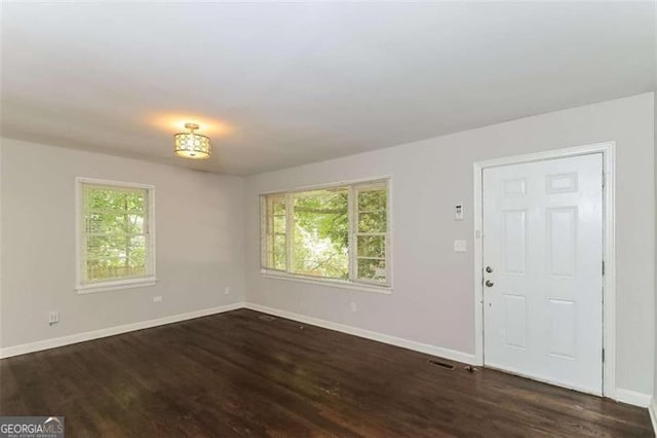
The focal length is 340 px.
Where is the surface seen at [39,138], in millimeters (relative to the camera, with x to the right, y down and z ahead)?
(-3306, -922, 3852)

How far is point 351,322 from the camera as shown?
470 cm

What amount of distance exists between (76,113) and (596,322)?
4895mm

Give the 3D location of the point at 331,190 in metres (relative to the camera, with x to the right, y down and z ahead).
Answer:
(0.04, -0.43, 5.11)

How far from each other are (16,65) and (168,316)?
13.5 feet

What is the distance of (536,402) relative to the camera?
278 cm

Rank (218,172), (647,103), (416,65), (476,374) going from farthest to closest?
(218,172), (476,374), (647,103), (416,65)

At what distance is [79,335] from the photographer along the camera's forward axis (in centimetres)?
439

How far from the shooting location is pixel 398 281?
13.8ft

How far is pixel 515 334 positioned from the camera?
131 inches

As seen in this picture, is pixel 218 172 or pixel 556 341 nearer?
pixel 556 341

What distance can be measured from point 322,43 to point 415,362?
3227 millimetres

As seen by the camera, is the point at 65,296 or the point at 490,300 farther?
the point at 65,296

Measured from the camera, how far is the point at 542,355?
316 centimetres

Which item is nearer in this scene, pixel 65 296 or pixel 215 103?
pixel 215 103

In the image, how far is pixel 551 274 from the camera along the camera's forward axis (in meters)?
3.12

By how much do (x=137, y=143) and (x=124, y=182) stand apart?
1.12 metres

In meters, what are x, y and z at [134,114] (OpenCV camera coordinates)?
(-1.72, -0.93, 3.00)

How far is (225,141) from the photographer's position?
3.93 meters

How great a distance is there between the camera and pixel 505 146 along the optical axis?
133 inches

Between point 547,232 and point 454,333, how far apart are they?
56.3 inches

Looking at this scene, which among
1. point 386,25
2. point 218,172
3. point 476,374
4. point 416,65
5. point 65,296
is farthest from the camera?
point 218,172

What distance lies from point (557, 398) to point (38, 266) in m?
5.69
